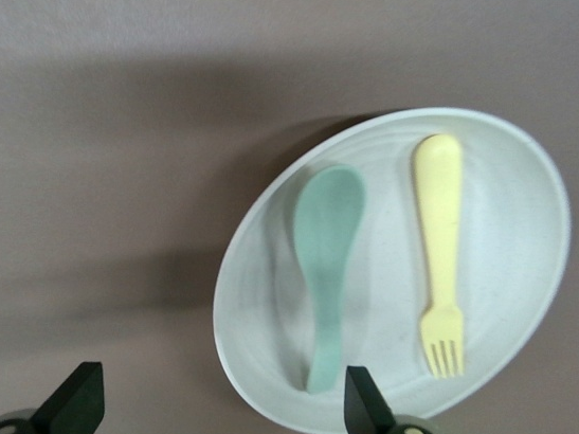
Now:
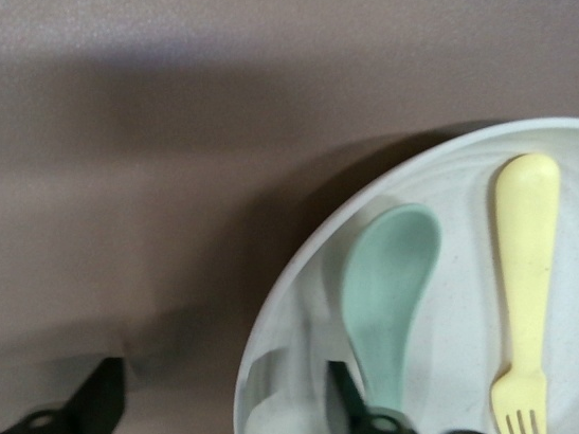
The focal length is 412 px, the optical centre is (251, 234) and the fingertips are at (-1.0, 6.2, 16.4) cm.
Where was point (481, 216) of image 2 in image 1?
[406, 181]
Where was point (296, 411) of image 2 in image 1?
[264, 324]
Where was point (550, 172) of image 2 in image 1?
[454, 148]
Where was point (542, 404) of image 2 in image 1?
[459, 336]
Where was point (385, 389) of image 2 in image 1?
[330, 314]
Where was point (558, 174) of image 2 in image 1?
[460, 151]
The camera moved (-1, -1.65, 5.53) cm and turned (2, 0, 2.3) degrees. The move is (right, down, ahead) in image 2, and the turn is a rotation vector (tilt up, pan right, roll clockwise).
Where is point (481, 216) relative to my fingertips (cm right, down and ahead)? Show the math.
Same point in image 1: (406, 181)
Lens distortion: small
Corrected for the turn = (406, 181) rotated by (-2, 0, -2.3) degrees = (403, 189)
Disparity in x = 403 - 481 = -78 px
Pixels from centre = 403 - 251 = 152 px
Depth = (focal length · move right - pixels from centre · move ahead) / disparity = (412 · (-1) - 152 · 5.53) / (-78) = (-412 - 840.56) / (-78) = -1252.56 / (-78) = 16.1 cm
Right of the camera = (x - centre x) · depth / focal length = (481 - 251) · 16.1 / 412 = 9.0 cm
Down from the camera = (y - centre y) · depth / focal length = (216 - 234) · 16.1 / 412 = -0.7 cm
From the fingertips = (right, down, depth) - fingertips = (9.0, -0.7, 16.1) - (-1.0, 6.2, 16.4) = (10.0, -6.9, -0.3) cm
Between the fingers? no
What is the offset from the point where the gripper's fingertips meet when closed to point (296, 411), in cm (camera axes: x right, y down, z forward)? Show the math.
Same point in image 1: (264, 324)
Lens distortion: small
Corrected for the turn = (264, 324) rotated by (-2, 0, -2.3) degrees = (268, 339)
Disparity in y = 339 - 411 = -72 px
Pixels from centre = 339 - 234 = 105 px
Depth = (focal length · move down - pixels from centre · move ahead) / disparity = (412 · (-1.65) - 105 · 5.53) / (-72) = (-679.8 - 580.65) / (-72) = -1260.45 / (-72) = 17.5 cm
Right of the camera = (x - centre x) · depth / focal length = (296 - 251) · 17.5 / 412 = 1.9 cm
Down from the camera = (y - centre y) · depth / focal length = (411 - 234) · 17.5 / 412 = 7.5 cm
From the fingertips = (right, down, depth) - fingertips = (1.9, 7.5, 17.5) - (-1.0, 6.2, 16.4) = (2.9, 1.3, 1.1) cm
Between the fingers? maybe
